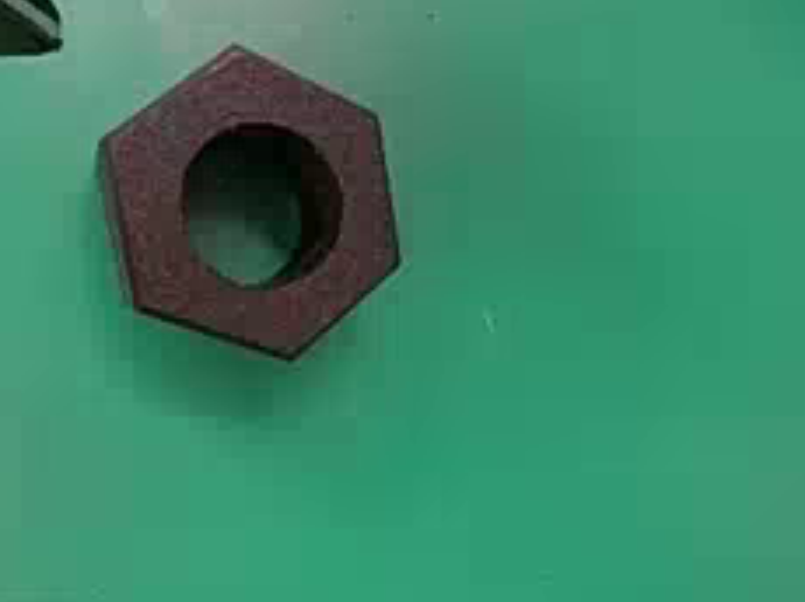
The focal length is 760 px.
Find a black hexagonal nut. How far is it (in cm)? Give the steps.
Position in the image: (243, 96)
Edges: (132, 296), (376, 120)
Span in pixels = sqrt((376 - 132)**2 + (296 - 120)**2) = 301 px
True span ~ 9.7 cm
Depth = focal length * true span / span in pixels = 760 * 9.7 / 301 = 24.5 cm
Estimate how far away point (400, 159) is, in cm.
31.2
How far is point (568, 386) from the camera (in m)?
0.352
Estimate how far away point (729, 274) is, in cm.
38.9
